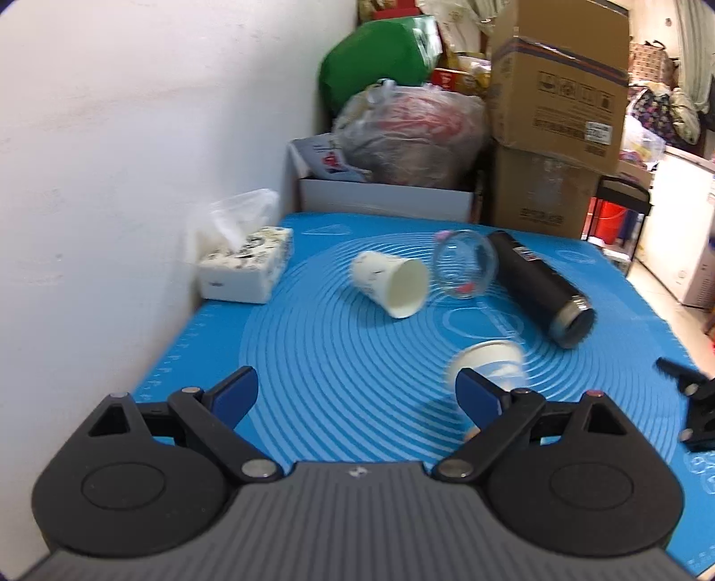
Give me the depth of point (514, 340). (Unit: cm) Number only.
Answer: 35
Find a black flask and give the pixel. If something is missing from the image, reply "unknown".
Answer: (543, 292)
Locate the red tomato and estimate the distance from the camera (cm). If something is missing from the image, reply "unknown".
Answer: unknown
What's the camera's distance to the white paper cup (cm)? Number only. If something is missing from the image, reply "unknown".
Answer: 36
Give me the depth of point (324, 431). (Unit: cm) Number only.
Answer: 25
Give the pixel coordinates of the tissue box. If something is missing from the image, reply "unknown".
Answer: (246, 271)
